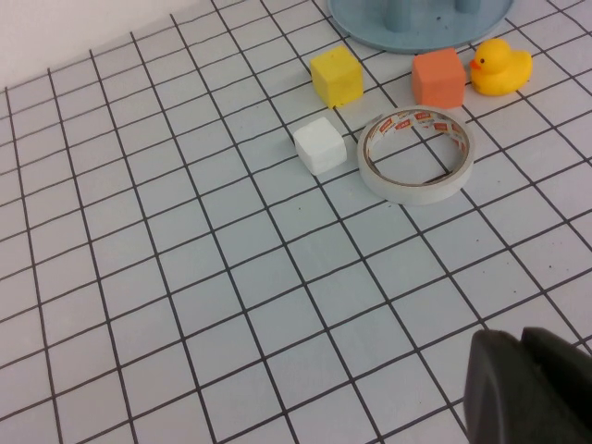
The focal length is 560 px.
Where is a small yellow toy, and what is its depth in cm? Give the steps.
Pixel: (336, 69)
Edge pixels: (325, 53), (349, 101)
Size in pixels = √((349 − 325)² + (101 − 53)²) = 54 px
True size ≈ 4.8 cm
Distance = focal length × true size / size in pixels = 560 × 4.8 / 54 = 49.8 cm
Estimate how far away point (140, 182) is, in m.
0.50
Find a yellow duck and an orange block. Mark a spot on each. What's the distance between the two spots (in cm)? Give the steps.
Yellow duck: at (500, 68), depth ≈ 47.9 cm
Orange block: at (438, 76), depth ≈ 47.1 cm
Difference across the image ≈ 5.4 cm
Depth difference = 47.9 − 47.1 = 0.8 cm
Total distance = √(difference across the image² + depth difference²) = √(5.4² + 0.8²) = 5.5 cm
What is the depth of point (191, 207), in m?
0.48
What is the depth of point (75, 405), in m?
0.39
